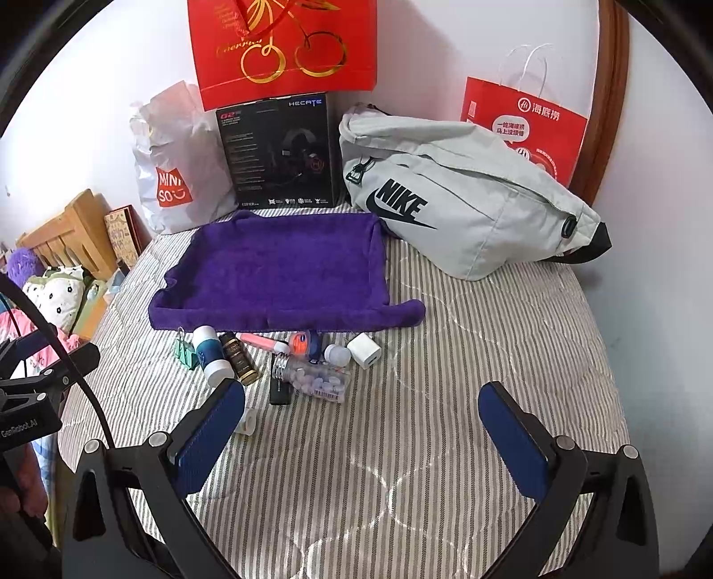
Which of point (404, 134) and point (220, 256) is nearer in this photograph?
point (404, 134)

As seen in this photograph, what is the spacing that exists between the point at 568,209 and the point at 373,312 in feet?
0.962

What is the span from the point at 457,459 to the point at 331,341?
0.653ft

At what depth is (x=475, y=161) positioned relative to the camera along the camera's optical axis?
301 millimetres

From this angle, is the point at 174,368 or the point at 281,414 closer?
the point at 281,414

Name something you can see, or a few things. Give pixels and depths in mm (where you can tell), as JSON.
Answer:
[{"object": "small tape roll", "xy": [247, 421]}, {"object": "clear pill bottle", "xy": [314, 380]}, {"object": "grey Nike bag", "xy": [455, 196], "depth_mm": 324}, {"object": "pink tube", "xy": [263, 342], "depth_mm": 305}, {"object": "white charger cube", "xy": [364, 350], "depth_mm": 295}, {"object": "red paper bag", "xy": [526, 125], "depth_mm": 330}]

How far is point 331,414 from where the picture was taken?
27.2 cm

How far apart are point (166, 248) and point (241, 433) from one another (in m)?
0.443

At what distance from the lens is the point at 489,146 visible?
0.297 metres

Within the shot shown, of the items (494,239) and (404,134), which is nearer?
(494,239)

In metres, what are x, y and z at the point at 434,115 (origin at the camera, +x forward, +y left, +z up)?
(0.430, -0.141, 0.366)

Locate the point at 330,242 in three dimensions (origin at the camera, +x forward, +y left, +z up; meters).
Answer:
(0.441, 0.053, 0.099)

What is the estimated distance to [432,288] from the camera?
1.258ft

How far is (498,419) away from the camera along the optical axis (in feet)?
0.286

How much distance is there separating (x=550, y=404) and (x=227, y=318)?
0.420m

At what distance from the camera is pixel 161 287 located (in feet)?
1.310

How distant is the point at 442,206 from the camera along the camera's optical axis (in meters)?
0.337

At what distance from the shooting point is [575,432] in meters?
0.233
